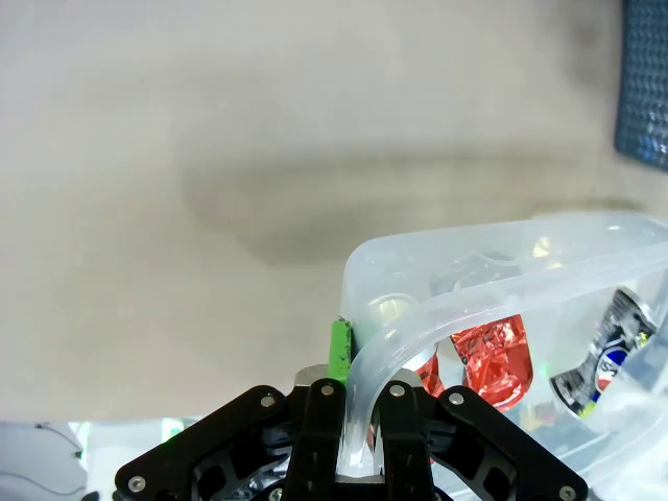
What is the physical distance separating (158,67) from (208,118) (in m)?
0.057

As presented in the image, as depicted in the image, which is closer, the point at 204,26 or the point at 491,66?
the point at 204,26

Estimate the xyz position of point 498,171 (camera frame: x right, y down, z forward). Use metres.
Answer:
(0.167, -0.086, 0.353)

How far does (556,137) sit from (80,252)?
48.9cm

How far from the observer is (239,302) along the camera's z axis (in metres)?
0.334

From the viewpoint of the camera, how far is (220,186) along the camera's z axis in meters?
0.287

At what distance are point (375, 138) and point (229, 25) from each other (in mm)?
150

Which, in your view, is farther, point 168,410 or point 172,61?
point 168,410

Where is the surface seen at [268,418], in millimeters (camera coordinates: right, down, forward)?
(-18, 45, 97)

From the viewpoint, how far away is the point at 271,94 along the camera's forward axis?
10.58 inches

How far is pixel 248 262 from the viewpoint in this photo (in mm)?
321

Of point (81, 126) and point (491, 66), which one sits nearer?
point (81, 126)

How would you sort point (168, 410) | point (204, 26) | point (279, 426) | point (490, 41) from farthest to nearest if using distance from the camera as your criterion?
1. point (168, 410)
2. point (490, 41)
3. point (204, 26)
4. point (279, 426)

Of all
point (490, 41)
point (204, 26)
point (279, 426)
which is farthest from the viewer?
point (490, 41)

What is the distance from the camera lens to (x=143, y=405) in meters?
0.353

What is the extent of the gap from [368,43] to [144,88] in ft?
0.584

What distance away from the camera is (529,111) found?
0.334 metres

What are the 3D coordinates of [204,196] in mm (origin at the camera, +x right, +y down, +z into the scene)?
(-103, -47, 287)

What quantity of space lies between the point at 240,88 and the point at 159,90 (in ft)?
0.205

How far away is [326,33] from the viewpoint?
25.9cm

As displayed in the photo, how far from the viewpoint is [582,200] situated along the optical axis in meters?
0.408

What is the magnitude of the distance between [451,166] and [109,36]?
31.5 cm

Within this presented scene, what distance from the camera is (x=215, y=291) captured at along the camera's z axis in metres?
0.323
